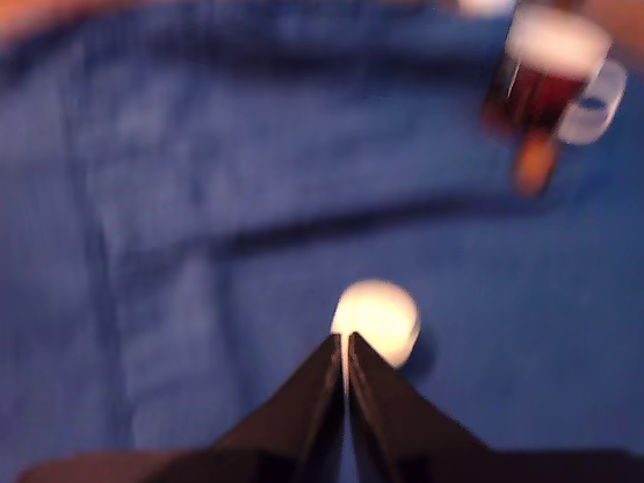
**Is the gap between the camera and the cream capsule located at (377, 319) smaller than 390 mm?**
Yep

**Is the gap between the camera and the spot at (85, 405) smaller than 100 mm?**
Nope

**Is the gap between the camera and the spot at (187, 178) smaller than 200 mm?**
Nope

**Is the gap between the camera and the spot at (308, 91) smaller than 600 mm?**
Yep

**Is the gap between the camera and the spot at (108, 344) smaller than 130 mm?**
Nope

